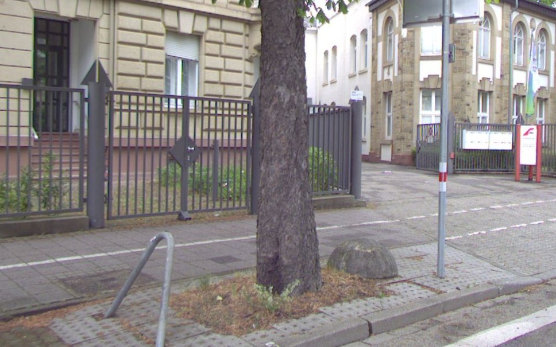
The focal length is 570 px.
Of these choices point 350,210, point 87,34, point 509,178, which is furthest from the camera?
point 509,178

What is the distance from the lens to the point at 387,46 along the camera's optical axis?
2763 centimetres

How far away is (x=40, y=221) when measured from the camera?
7.79 metres

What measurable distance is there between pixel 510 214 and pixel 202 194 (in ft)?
20.5

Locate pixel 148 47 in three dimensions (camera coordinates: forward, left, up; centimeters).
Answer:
(1487, 338, 319)

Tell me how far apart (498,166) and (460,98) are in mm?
4209

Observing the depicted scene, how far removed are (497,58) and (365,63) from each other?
301 inches

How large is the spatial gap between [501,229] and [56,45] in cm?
1218

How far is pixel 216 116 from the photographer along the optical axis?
9.63 meters

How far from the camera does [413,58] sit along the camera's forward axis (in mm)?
24834

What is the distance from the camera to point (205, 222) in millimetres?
9066

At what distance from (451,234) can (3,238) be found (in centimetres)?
636

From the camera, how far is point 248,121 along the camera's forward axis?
16933 millimetres

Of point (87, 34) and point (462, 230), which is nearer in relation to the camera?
point (462, 230)

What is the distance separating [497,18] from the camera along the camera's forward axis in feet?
84.1

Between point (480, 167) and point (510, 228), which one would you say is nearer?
point (510, 228)

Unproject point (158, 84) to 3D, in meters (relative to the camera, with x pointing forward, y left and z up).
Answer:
(15.07, 3.13, 2.28)

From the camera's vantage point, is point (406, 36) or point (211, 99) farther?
point (406, 36)

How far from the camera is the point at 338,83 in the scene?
35373mm

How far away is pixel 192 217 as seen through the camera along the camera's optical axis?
9.48 meters

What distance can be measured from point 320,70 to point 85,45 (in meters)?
26.3

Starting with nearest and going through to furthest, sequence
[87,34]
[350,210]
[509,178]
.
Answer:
[350,210] → [87,34] → [509,178]

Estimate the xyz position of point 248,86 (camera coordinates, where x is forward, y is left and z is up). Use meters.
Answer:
(17.09, 0.88, 2.53)
